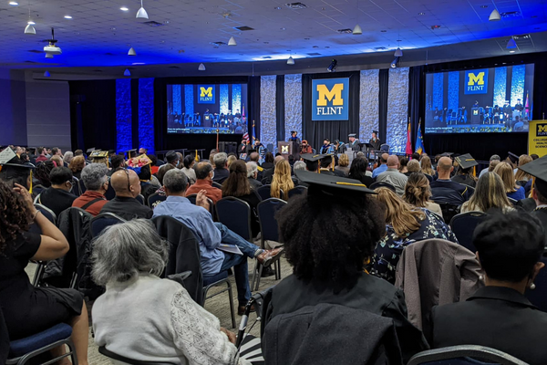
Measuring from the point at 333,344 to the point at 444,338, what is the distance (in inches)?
20.2

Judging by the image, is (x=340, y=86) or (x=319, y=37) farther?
(x=340, y=86)

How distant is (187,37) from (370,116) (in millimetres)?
7399

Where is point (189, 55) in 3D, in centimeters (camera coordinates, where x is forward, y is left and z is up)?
(1612, 302, 456)

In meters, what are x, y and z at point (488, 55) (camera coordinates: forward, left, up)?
(14.79, -7.06, 4.18)

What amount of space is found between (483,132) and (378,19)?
5.37 m

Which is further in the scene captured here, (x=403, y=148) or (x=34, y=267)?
(x=403, y=148)

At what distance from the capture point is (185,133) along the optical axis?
1889cm

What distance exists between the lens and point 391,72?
16.3m

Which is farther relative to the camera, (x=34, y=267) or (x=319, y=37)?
(x=319, y=37)

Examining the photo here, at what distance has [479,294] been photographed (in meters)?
1.46

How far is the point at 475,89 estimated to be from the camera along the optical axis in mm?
13664

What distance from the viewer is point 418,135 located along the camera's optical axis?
15219mm

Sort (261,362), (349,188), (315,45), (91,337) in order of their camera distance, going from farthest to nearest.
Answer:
(315,45) → (91,337) → (261,362) → (349,188)

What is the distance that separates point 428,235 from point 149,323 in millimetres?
1540

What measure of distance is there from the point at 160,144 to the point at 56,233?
18.1 metres

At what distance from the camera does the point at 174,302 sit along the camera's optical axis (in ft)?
5.87

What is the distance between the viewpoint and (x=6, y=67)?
63.7ft

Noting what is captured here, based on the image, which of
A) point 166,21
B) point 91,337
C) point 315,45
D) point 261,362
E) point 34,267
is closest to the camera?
point 261,362

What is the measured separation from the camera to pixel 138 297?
1801mm

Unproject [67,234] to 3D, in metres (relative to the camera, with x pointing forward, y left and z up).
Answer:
(3.33, 1.53, -0.39)

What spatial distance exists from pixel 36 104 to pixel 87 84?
2368 millimetres

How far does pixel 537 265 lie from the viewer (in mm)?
1480
